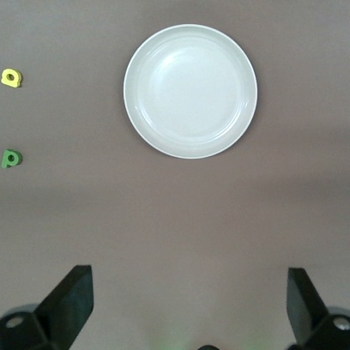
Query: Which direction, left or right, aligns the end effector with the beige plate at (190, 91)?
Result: Left
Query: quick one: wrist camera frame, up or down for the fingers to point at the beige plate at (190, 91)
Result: Up
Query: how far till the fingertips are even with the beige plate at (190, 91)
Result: 36.4 cm
